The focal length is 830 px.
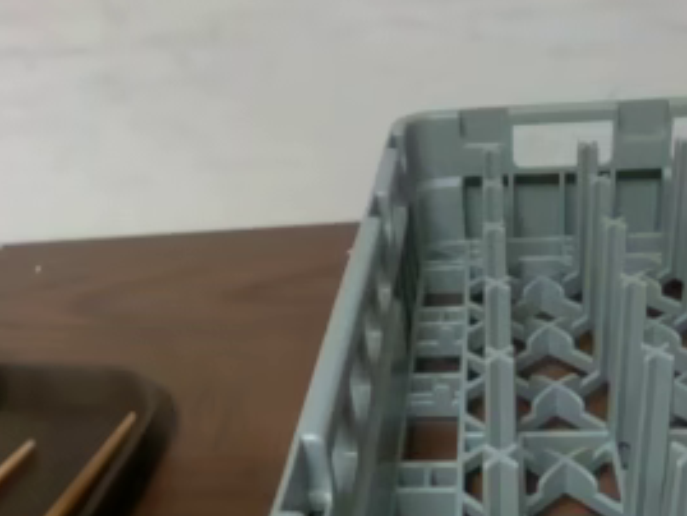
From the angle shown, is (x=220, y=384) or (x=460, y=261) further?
(x=460, y=261)

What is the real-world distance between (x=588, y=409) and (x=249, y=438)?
16.4 cm

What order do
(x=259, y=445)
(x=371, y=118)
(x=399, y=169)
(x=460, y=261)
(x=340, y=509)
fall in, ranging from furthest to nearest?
(x=371, y=118)
(x=460, y=261)
(x=399, y=169)
(x=259, y=445)
(x=340, y=509)

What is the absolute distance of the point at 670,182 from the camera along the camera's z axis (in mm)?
486

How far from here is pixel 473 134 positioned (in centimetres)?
51.3

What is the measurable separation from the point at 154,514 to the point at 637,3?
1.416 feet

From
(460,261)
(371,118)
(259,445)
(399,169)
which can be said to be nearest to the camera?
(259,445)

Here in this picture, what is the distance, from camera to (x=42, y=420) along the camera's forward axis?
0.424 meters

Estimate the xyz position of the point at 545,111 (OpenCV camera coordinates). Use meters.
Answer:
(0.121, -0.087, 0.496)

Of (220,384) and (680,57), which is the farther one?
(680,57)

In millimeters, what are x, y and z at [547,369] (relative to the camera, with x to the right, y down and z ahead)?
(106, 57, 417)

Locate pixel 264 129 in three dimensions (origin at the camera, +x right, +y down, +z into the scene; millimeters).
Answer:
(-55, -91, 611)

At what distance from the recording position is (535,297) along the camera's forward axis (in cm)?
46.6

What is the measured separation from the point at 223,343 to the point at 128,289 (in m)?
0.113

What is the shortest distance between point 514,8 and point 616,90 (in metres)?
0.090

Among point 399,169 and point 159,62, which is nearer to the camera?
point 399,169

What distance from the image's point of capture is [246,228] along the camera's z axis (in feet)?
2.109

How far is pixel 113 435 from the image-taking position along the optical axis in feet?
1.298

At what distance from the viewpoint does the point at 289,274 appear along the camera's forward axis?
1.824 feet

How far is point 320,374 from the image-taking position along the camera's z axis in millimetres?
255

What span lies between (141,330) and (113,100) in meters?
0.193

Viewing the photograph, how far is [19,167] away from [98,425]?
303 mm

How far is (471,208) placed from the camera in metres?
0.522
